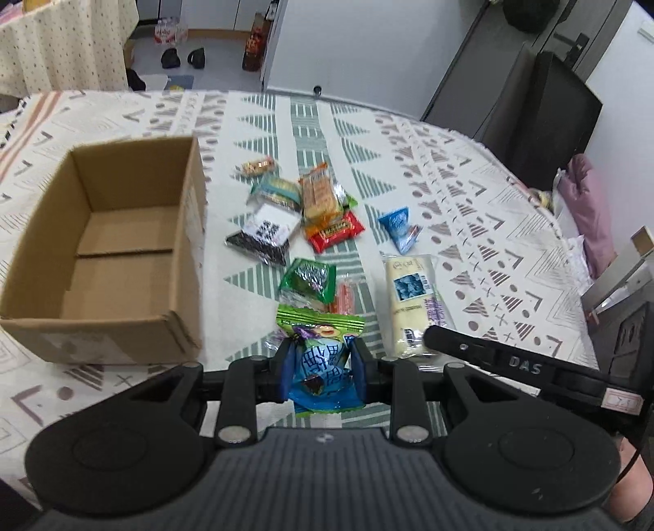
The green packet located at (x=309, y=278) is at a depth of 29.8 cm.
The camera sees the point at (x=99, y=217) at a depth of 29.0 cm.
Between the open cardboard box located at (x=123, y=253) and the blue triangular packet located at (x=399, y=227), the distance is 33.5 cm.
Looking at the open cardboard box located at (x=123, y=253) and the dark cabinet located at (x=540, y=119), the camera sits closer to the open cardboard box.
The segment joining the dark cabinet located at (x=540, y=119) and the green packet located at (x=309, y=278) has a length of 74.1 cm.
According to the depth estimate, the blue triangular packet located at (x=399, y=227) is 38.9 cm from the camera.
